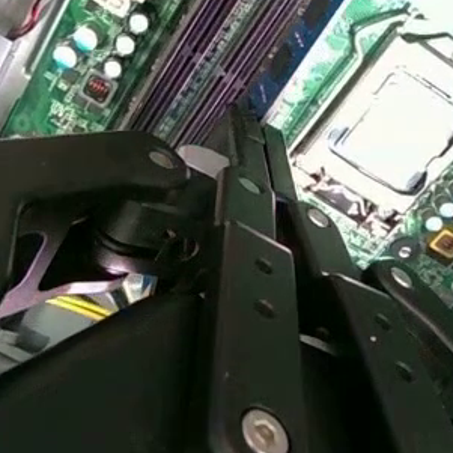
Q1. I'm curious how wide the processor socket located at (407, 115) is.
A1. The breadth of the processor socket located at (407, 115) is about 55mm.

